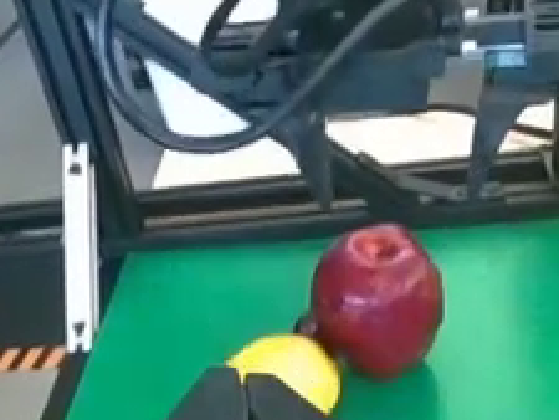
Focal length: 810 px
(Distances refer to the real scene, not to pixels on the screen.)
Find the distance between point 520,381 and point 40,341.
Answer:
Roughly 1676 mm.
distance from camera to point 247,103?
Answer:
Point 247,103 sits about 385 mm away.
Find out if point 73,331 is farther than 340 mm from the camera
(Y/N)
Answer:
Y
Where along the depth axis is point 423,324, counting from the camera?
Answer:
About 467 mm from the camera.
Point 423,354 is how far from point 247,103?
Answer:
roughly 196 mm
Let me check the distance from point 192,172 to point 423,324.
Answer:
Looks like 325 mm.
Give me the range from the camera to point 40,341.
Answer:
1965 mm from the camera.
